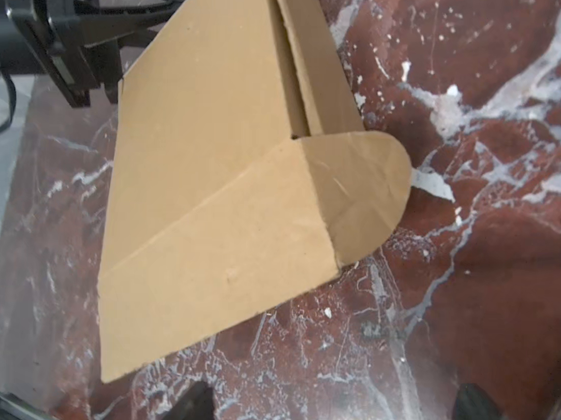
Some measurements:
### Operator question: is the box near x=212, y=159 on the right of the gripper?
no

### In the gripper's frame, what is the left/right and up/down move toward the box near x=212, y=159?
5.1cm left / 3.3cm up

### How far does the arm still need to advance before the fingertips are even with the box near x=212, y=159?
approx. 8.9cm

